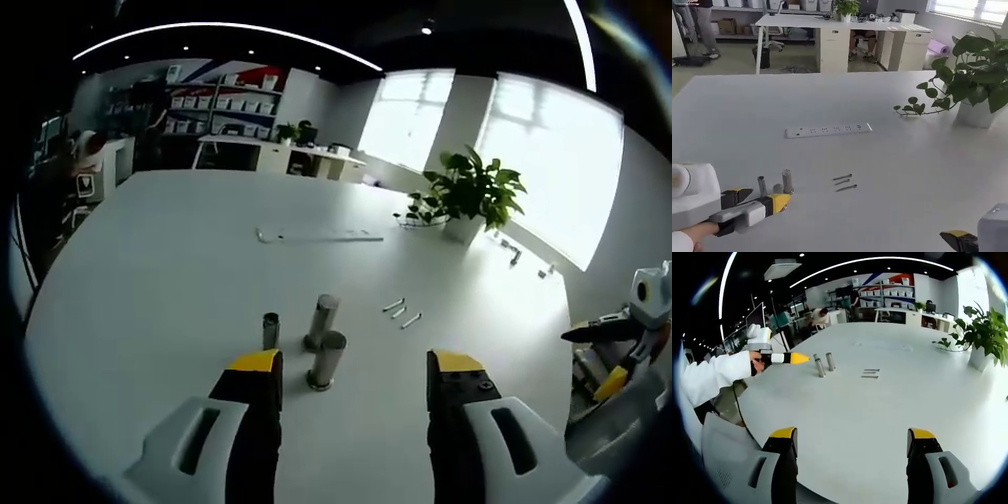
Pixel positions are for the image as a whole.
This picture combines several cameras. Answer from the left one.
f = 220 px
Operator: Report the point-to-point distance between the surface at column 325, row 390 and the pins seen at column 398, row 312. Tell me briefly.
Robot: That's roughly 0.168 m.
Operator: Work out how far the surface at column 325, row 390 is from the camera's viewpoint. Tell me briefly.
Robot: 0.176 m.
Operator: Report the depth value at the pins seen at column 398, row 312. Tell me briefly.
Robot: About 0.310 m from the camera.
